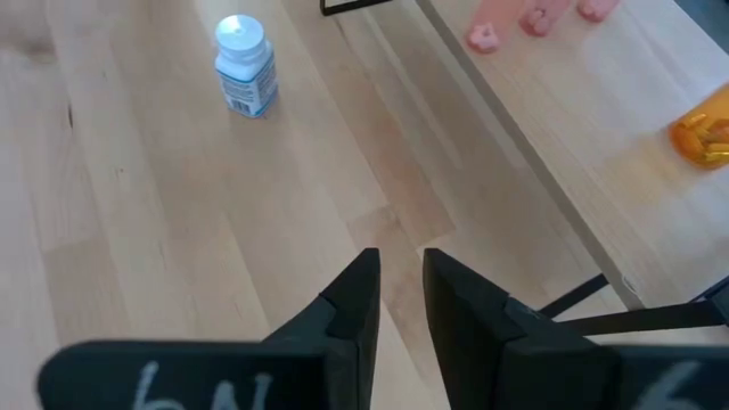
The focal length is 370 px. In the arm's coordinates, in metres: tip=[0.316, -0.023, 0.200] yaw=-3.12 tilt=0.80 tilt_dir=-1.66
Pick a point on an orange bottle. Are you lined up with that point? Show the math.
Orange bottle: pixel (704, 134)
Where the gripper would land if it went straight down: (347, 331)
Offset right in the image ≈ 0.203 m
Offset up in the image ≈ 0.100 m
Image right, in the arm's axes = (cos(yaw), sin(yaw)) = (cos(-3.12), sin(-3.12)) = (-1.000, -0.022)
Image up, in the arm's axes = (-sin(yaw), cos(yaw)) = (0.022, -1.000)
Move = offset right × image right + offset up × image up = 0.203 × (-1.000, -0.022) + 0.100 × (0.022, -1.000) = (-0.201, -0.104) m
Target = tip + move = (0.316, -0.023) + (-0.201, -0.104) = (0.115, -0.127) m
Distance to move = √((-0.201)² + (-0.104)²) = 0.226 m
Lined up (within 0.02 m)? 0.226 ≥ 0.02, so no
